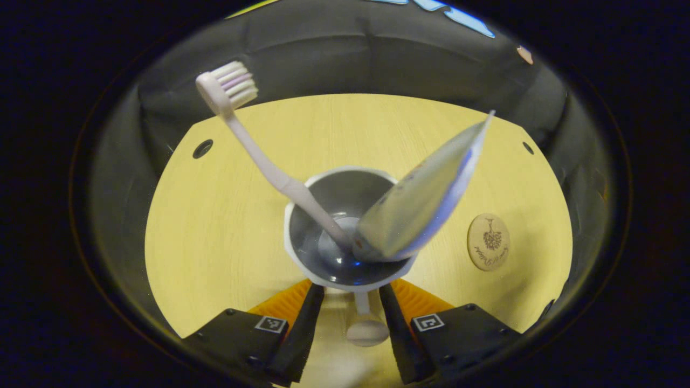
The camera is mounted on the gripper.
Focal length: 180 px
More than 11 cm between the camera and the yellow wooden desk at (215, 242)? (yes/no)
Yes
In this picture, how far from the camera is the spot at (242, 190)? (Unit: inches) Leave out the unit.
9
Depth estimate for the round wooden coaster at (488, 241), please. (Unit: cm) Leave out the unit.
18
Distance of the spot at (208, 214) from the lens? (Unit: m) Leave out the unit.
0.20
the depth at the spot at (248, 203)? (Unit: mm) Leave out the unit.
207
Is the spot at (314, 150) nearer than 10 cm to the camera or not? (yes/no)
No
